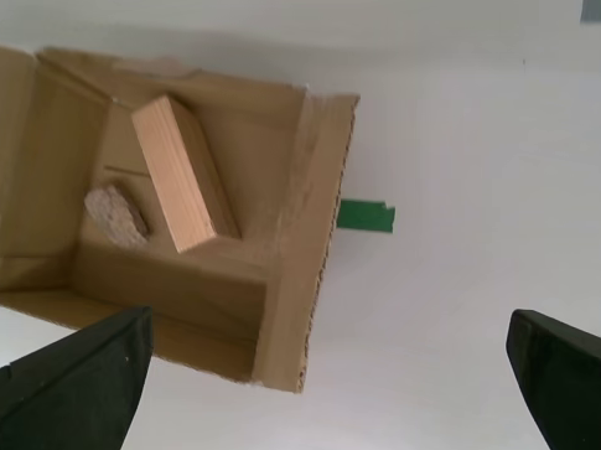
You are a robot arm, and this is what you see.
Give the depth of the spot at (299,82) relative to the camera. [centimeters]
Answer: 44.2 cm
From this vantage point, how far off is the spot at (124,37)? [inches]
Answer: 19.1 in
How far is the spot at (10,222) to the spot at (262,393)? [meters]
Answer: 0.255 m
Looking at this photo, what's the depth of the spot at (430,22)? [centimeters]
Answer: 42.0 cm
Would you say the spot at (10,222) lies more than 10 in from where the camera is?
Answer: yes
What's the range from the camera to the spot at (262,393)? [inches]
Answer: 16.7 in
